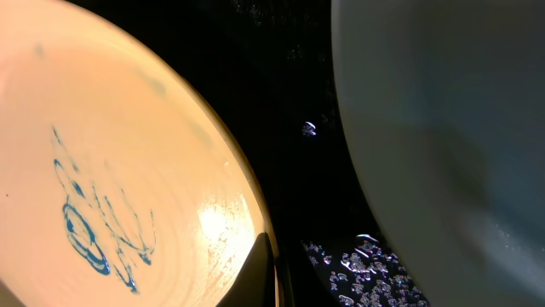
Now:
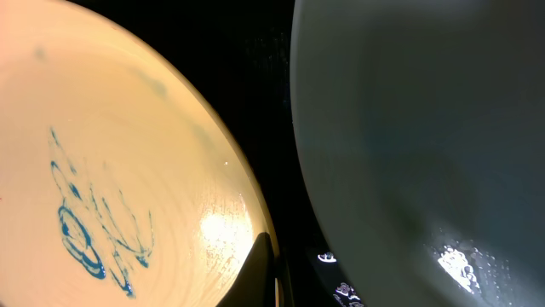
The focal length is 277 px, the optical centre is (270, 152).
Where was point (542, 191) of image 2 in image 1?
out of view
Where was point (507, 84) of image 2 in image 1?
out of view
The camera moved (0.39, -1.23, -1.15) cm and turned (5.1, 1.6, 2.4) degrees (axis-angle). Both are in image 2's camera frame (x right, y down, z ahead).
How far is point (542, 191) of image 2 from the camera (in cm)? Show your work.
Match in image 1: out of view, so can't triangulate
Depth ≈ 7.2 cm
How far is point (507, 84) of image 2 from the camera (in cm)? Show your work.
Match in image 1: out of view, so can't triangulate
Depth ≈ 6.8 cm
